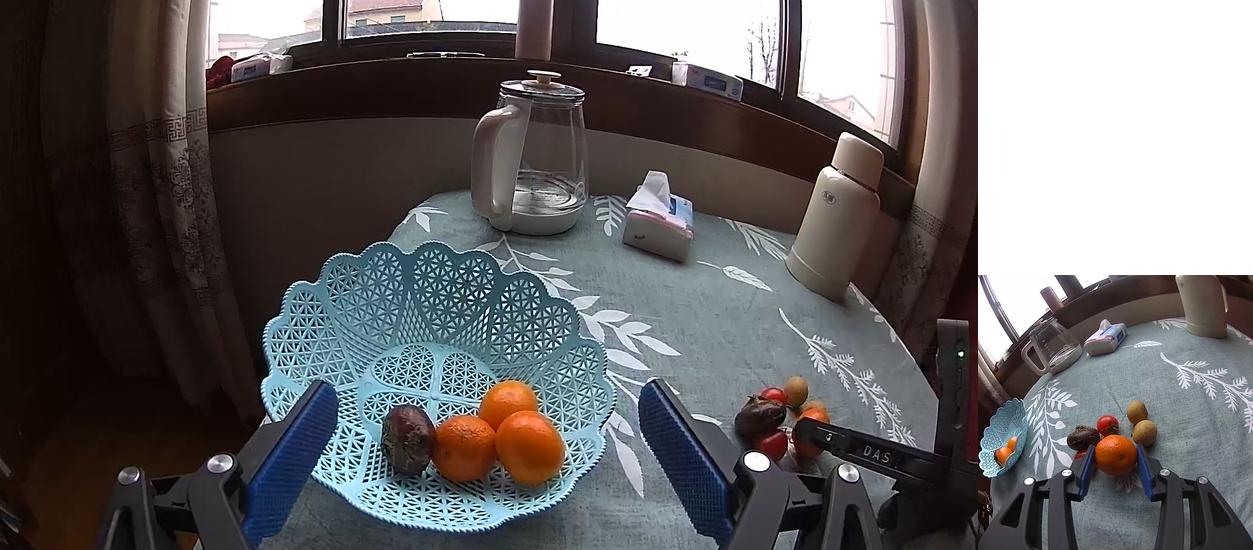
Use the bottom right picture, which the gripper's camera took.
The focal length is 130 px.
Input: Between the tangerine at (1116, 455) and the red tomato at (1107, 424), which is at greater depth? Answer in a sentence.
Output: I think the red tomato.
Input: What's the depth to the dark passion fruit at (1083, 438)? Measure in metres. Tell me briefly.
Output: Looks like 0.139 meters.
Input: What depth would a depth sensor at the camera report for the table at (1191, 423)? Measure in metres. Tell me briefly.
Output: About 0.130 meters.
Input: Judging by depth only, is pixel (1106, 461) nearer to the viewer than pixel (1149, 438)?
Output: Yes
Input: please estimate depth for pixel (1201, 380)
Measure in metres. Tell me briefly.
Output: Close to 0.156 meters.
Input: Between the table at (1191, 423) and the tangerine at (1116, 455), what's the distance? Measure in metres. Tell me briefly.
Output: Somewhere around 0.093 meters.
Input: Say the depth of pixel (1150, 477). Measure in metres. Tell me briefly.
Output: 0.072 meters or so.
